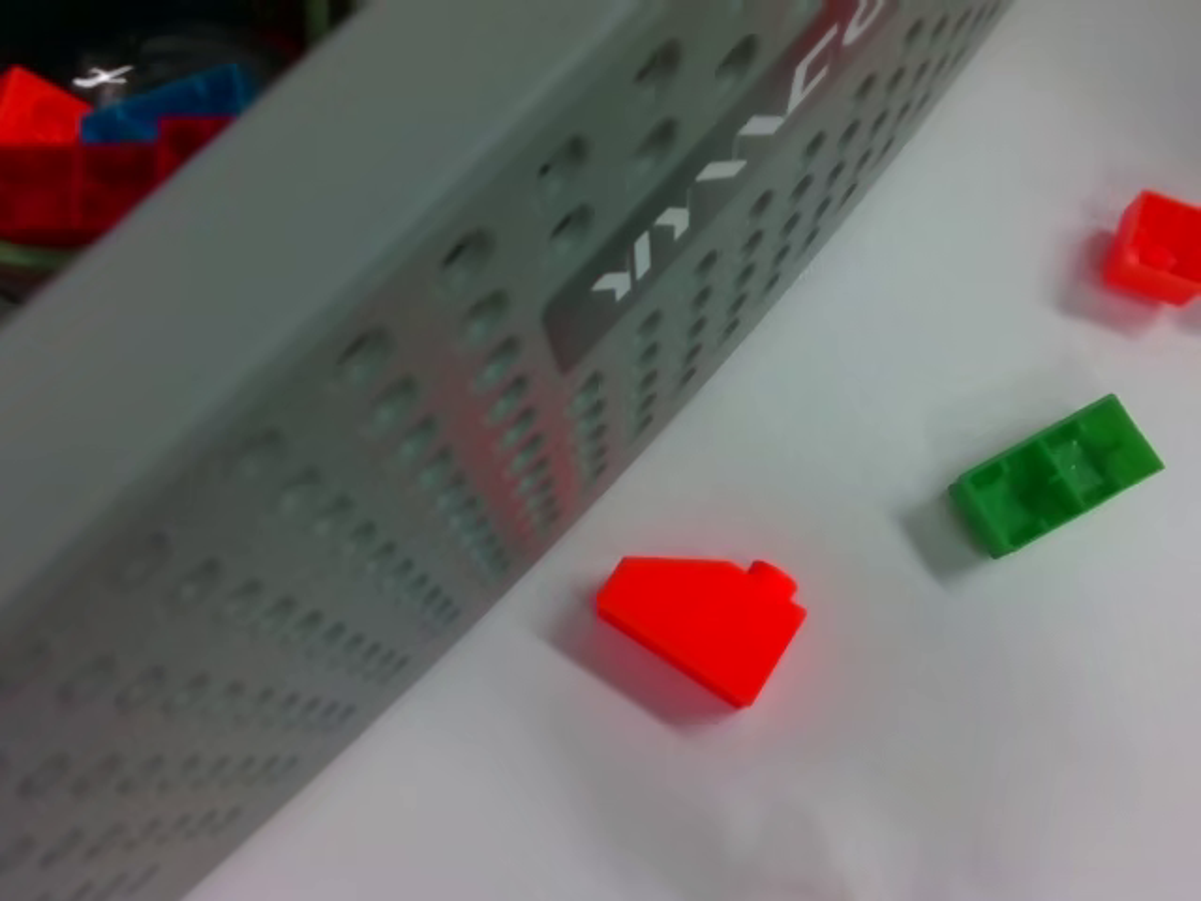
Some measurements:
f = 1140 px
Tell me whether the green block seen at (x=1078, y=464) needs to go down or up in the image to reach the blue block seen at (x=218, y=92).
Up

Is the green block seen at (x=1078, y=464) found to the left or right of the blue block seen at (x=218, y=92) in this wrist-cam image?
Right

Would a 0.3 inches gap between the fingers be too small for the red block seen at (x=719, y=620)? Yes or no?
Yes

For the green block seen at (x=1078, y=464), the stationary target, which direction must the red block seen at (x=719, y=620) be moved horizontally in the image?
Right

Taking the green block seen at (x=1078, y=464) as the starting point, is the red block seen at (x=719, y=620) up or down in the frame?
Down

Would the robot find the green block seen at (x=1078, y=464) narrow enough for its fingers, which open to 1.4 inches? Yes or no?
Yes

